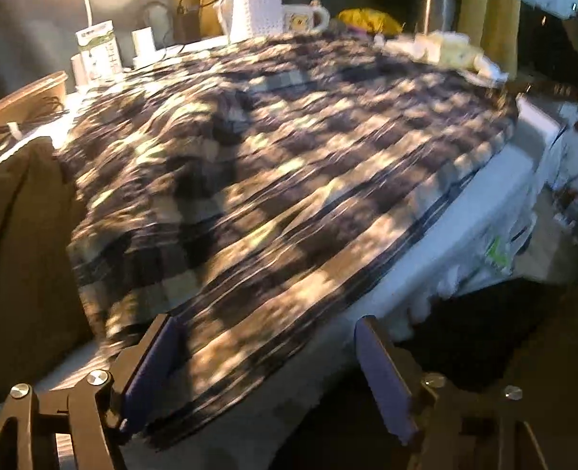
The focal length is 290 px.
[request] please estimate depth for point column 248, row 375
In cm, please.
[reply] 10.6cm
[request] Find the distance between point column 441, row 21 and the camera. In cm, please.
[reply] 42.6cm
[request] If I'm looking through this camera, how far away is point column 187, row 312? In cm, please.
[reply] 12.3cm
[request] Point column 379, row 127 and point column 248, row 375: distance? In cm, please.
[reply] 21.1cm
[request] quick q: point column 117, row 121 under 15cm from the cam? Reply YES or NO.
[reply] NO
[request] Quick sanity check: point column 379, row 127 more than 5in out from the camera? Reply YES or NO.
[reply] YES
